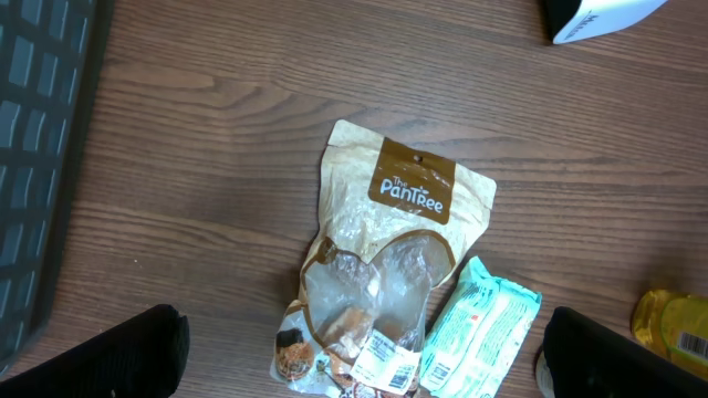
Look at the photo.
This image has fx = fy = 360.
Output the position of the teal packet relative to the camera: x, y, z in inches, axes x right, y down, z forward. [4.2, 4.2, 11.9]
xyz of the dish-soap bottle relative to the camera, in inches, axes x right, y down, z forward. [10.7, 4.1, 12.2]
